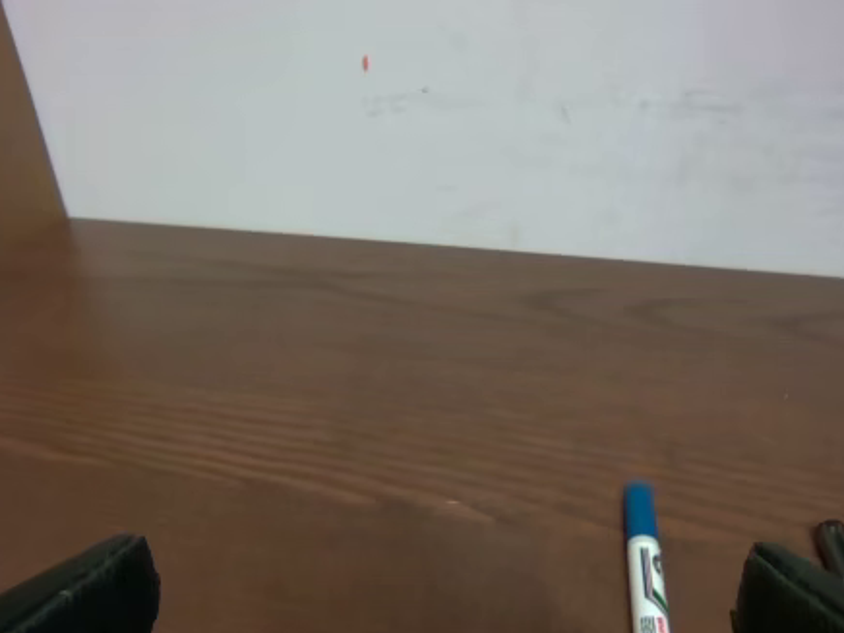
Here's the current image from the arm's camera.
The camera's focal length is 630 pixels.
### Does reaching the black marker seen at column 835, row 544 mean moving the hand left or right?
Right

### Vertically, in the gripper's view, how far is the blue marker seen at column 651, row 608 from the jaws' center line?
Down: 14.1 cm

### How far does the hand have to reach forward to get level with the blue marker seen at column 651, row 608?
11.7 cm

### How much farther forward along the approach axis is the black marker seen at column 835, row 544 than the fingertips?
15.7 cm

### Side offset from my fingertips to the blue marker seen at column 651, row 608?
Right: 8.8 cm

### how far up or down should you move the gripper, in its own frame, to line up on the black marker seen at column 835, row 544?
Down: 14.3 cm

